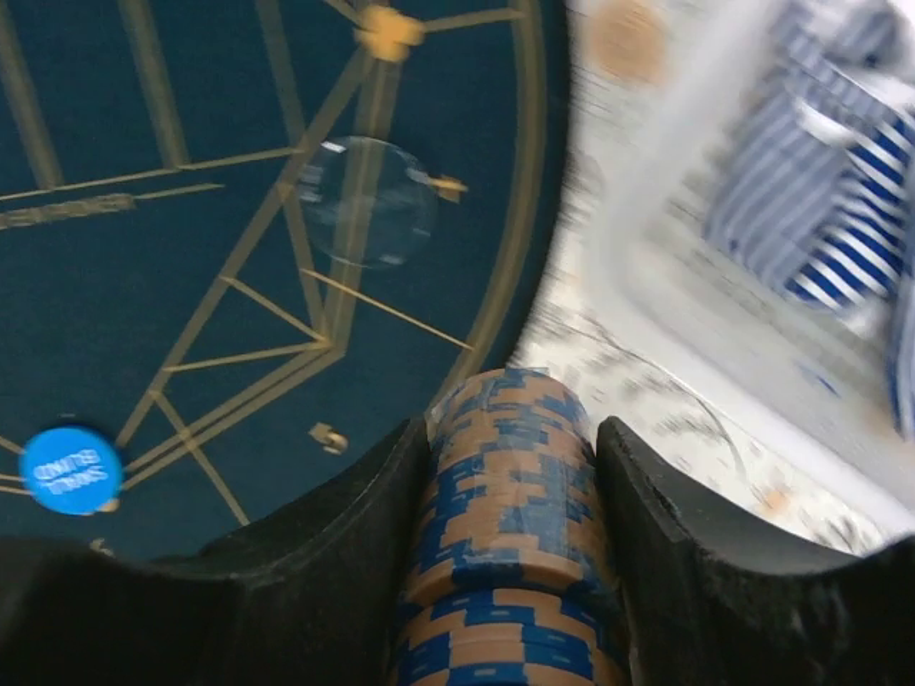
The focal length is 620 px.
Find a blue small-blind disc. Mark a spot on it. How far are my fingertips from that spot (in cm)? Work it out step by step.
Where the fingertips would meet: at (512, 426), depth ≈ 14.9 cm
Blue small-blind disc: at (70, 465), depth ≈ 32.9 cm
Forward = object depth - fingertip depth = 32.9 - 14.9 = 18.0 cm
Right of the fingertips ≈ -23.9 cm
Down from the fingertips ≈ 4.4 cm
Distance = √(forward² + right² + down²) = √(18.0² + (-23.9)² + 4.4²) = 30.2 cm
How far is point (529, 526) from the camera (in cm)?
9.9
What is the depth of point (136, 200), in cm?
30.7
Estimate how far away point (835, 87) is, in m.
0.30
